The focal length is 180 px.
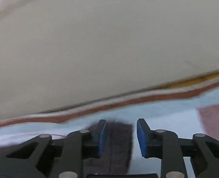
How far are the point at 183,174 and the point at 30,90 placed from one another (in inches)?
16.79

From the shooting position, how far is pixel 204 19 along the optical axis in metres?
0.26

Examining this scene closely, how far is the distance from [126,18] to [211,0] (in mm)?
147

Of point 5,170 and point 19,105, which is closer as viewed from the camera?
point 5,170

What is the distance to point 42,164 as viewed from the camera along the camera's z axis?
0.228 feet

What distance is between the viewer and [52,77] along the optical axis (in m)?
0.38

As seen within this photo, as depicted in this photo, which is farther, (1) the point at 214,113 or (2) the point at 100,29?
(2) the point at 100,29

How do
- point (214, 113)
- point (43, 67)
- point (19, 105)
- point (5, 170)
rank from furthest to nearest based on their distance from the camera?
1. point (19, 105)
2. point (43, 67)
3. point (214, 113)
4. point (5, 170)

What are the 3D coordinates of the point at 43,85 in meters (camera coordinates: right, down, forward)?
(-0.154, -0.007, 0.404)

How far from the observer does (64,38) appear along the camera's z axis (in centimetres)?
31.6

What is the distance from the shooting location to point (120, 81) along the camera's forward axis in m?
0.37

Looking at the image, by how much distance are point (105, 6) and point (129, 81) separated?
160mm

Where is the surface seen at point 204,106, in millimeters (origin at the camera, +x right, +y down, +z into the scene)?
(146, 28, 251)

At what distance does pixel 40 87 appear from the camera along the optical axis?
0.41 meters

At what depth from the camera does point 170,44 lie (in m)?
0.30

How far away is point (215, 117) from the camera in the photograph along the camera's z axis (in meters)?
0.23

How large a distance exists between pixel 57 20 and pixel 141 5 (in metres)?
0.14

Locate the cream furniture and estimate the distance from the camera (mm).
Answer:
(124,23), 286 mm
